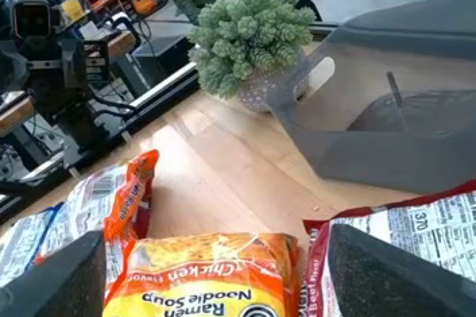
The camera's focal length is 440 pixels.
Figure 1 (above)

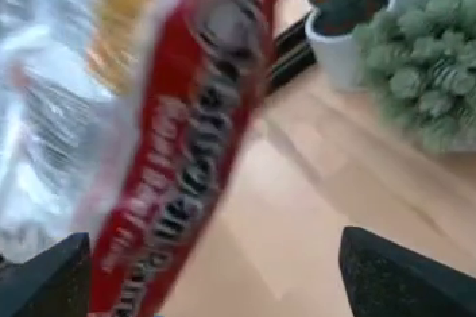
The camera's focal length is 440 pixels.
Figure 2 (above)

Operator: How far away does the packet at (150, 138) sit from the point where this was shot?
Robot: 0.140 meters
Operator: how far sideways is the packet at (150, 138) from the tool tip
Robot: 0.018 meters left
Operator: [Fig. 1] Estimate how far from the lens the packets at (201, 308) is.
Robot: 0.259 meters
